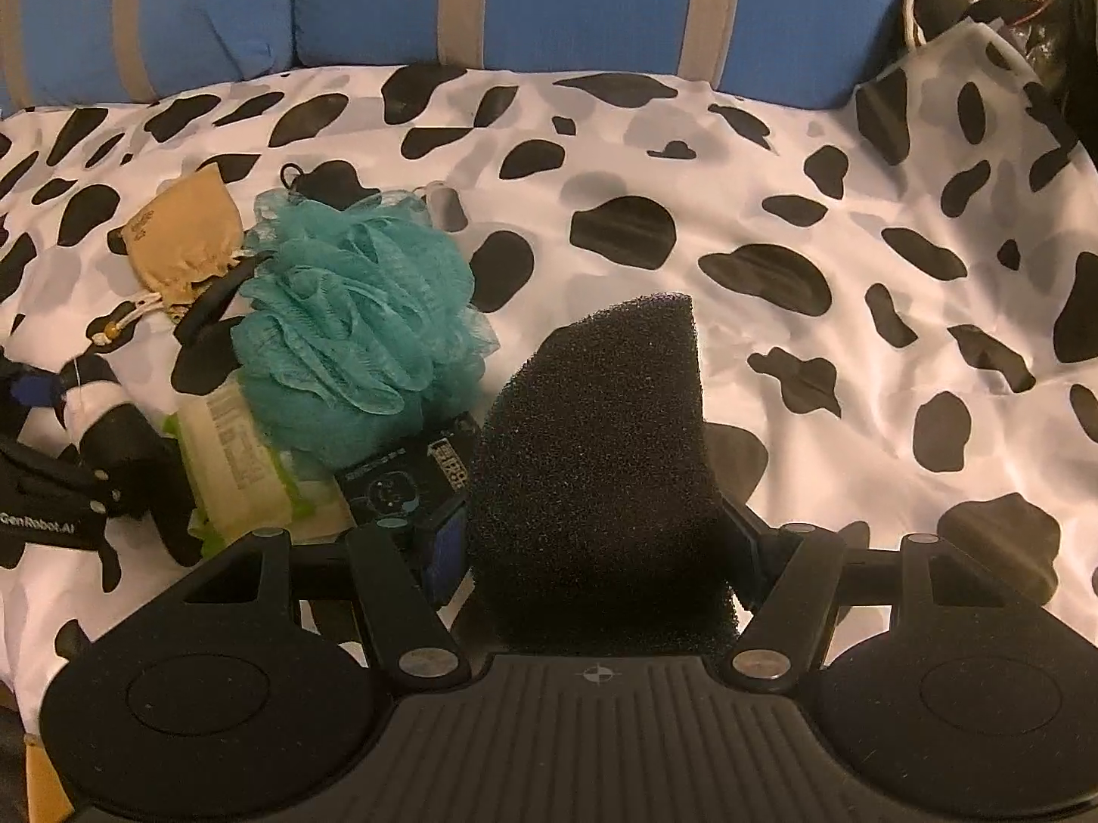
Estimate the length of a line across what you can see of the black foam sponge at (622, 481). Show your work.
Physical span ≈ 5.5 cm
Opposite edges: (469, 504), (711, 468)
Apparent span = sqrt((711 - 469)^2 + (504 - 468)^2) = 245 px
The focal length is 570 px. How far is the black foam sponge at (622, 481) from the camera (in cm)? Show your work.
Distance = focal length * physical span / apparent span = 570 * 5.5 / 245 = 12.8 cm
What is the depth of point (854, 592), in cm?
8.0
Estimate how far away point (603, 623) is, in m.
0.113
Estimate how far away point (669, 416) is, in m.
0.129
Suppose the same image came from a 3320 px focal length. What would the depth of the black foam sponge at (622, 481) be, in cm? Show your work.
Distance = focal length * physical span / apparent span = 3320 * 5.5 / 245 = 74.5 cm
